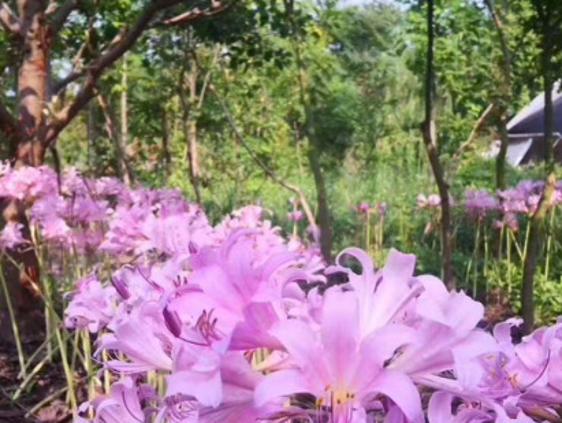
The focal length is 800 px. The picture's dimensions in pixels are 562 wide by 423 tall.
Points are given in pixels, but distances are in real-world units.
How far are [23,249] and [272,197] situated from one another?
1140cm

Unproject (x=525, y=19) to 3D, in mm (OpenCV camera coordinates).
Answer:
(1446, -1130, 4998)

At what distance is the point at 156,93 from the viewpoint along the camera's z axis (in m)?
12.3

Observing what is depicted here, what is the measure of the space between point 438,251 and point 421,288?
6.73 m

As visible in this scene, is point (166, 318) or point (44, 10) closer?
point (166, 318)

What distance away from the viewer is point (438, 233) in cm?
801

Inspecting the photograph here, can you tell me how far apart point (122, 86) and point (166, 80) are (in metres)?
1.22

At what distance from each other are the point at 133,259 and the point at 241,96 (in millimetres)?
13882

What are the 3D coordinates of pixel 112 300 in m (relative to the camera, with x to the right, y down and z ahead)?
(-0.28, 0.15, 1.31)

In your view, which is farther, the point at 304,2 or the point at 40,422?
the point at 304,2

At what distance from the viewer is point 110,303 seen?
1314mm

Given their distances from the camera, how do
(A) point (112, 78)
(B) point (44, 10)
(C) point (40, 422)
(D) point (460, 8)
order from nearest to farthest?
(C) point (40, 422), (B) point (44, 10), (A) point (112, 78), (D) point (460, 8)

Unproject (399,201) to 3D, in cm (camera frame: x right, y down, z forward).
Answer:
(147, -11, 1019)

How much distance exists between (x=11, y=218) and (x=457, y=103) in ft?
51.0

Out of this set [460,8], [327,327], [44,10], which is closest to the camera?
[327,327]

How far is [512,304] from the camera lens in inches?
223

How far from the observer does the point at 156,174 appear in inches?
504

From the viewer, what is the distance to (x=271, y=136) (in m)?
17.7

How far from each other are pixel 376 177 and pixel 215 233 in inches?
528

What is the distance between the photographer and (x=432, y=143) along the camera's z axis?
4.83 meters

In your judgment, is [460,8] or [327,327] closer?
[327,327]

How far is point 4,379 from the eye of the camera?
342cm

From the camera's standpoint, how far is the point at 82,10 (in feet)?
21.0
